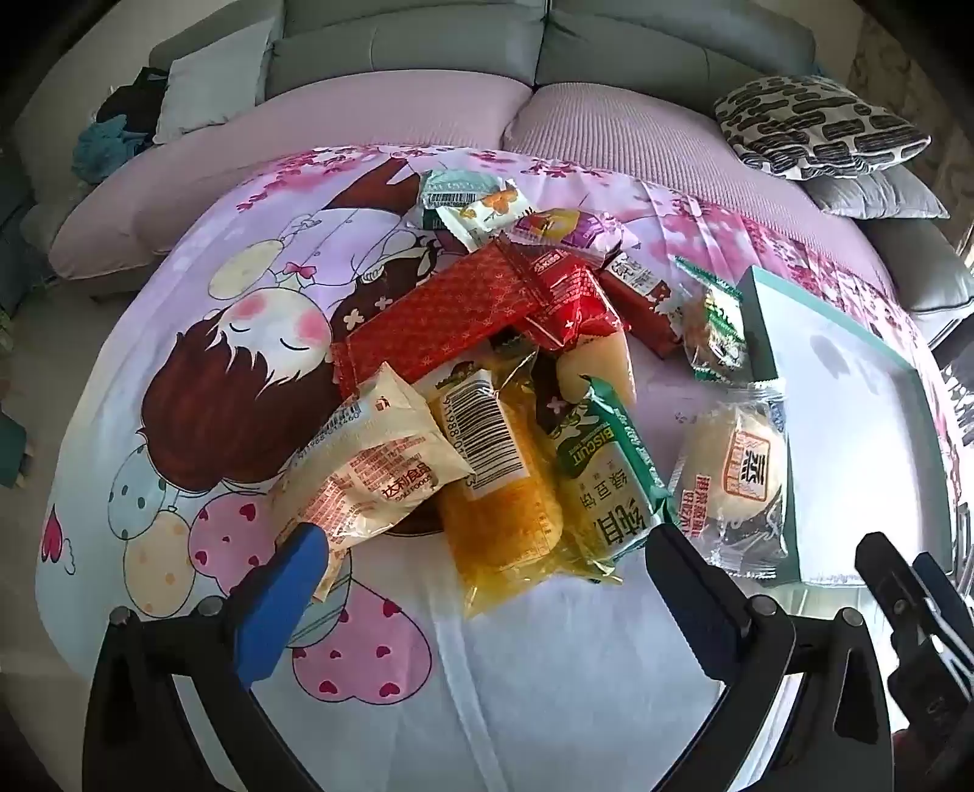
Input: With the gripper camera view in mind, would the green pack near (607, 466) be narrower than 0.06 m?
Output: Yep.
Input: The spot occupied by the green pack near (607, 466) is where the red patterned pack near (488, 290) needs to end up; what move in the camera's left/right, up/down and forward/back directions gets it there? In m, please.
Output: right 0.046, down 0.082, back 0.035
